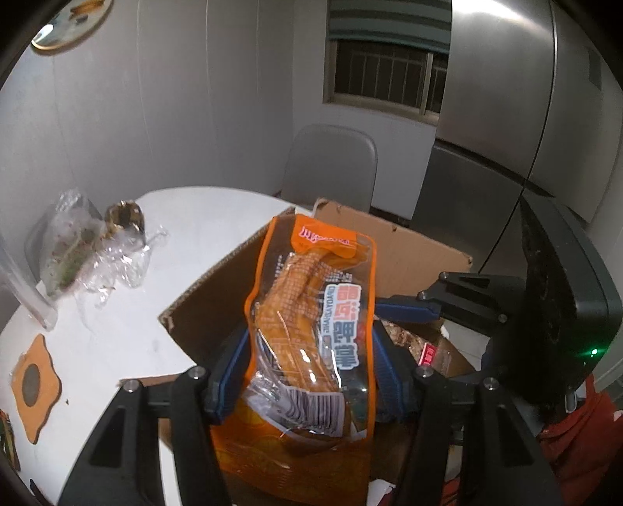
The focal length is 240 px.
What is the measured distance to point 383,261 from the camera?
0.20 meters

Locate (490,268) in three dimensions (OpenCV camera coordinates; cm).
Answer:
(83.5, 2.4, 88.2)

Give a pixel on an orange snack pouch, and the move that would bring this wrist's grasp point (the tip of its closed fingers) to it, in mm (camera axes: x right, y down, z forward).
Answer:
(311, 331), offset (1, 0, -12)

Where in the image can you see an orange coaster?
[33, 385]

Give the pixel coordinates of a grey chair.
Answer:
(331, 164)

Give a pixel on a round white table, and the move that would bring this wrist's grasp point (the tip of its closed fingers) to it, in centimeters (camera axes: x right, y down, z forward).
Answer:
[116,318], offset (-32.8, 6.0, 16.6)

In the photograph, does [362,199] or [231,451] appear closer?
[231,451]

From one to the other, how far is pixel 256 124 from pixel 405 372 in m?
1.68

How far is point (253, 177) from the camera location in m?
1.61

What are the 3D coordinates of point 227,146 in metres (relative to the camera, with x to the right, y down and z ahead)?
(-0.505, -0.714, 1.269)

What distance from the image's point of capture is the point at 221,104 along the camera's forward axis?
1.07 meters

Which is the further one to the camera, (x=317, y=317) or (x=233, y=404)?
(x=317, y=317)

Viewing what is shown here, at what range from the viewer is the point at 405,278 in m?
0.19

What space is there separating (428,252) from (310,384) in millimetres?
145

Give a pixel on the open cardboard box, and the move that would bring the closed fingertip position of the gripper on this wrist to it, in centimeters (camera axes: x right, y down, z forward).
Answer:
[409,249], offset (8.4, -4.7, 6.0)

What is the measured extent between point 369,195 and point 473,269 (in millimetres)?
607

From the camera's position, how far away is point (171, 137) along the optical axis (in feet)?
3.00

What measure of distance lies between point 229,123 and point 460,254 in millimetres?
1443

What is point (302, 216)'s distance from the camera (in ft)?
0.56

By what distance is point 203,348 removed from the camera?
5.89 inches

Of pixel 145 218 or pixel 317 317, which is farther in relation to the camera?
pixel 145 218

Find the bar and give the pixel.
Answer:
[412,343]

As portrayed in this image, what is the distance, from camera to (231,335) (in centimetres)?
10.3
